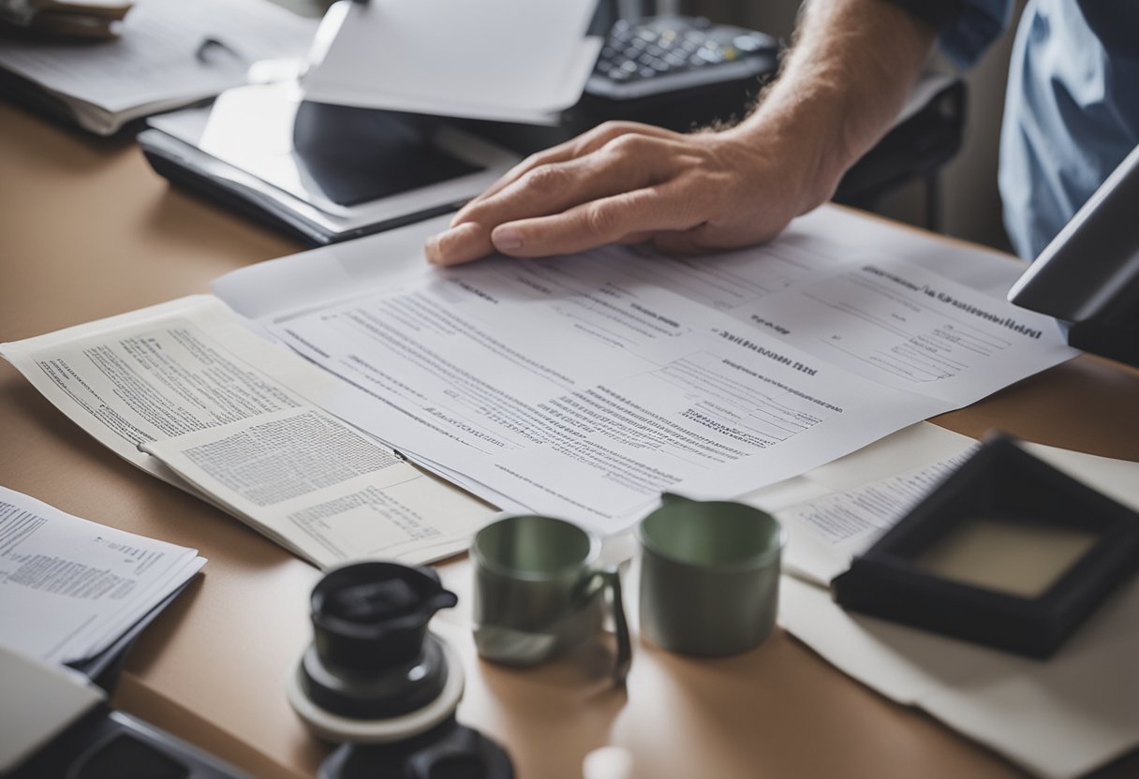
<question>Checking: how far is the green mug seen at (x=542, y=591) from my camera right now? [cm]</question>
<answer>74.0</answer>
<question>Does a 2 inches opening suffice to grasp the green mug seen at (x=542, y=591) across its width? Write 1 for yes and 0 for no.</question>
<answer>0</answer>
